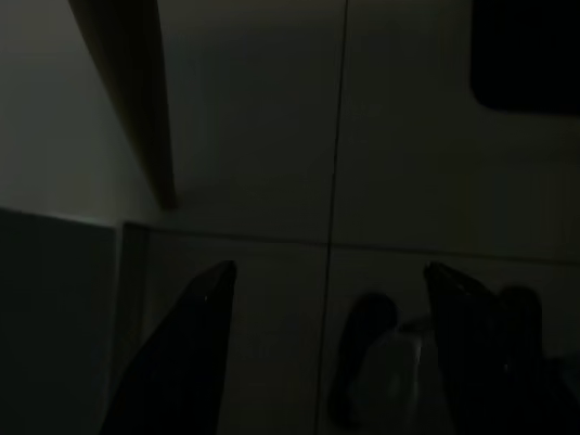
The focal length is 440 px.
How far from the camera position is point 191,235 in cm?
59.8

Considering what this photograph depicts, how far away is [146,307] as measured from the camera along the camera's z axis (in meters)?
0.59

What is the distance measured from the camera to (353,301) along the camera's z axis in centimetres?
59.4

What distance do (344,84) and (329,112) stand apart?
4.8cm

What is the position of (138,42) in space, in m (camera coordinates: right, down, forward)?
(-0.088, -0.102, 0.255)

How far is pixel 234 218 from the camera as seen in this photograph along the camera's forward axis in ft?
1.98

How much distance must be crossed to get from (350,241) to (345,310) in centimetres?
9.6

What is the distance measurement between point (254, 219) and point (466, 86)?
366 mm

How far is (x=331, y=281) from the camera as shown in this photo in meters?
0.60

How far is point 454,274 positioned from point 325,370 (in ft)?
1.72

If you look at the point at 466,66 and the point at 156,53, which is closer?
the point at 156,53

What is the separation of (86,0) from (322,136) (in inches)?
16.79

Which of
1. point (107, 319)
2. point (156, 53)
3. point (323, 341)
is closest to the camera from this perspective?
point (156, 53)

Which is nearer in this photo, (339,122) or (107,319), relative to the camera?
(107,319)

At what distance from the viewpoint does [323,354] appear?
0.59 meters

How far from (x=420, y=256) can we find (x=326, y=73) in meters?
0.29

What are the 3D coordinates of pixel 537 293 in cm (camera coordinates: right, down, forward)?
(35.0, 10.7, 59.9)

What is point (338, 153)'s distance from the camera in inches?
24.22

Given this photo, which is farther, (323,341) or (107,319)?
(323,341)

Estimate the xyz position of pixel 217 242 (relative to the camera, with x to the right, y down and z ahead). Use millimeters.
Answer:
(-99, 34, 599)

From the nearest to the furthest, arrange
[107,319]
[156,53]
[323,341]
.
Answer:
[156,53]
[107,319]
[323,341]

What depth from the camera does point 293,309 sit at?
1.945ft

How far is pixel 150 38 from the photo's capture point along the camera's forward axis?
26.0 centimetres
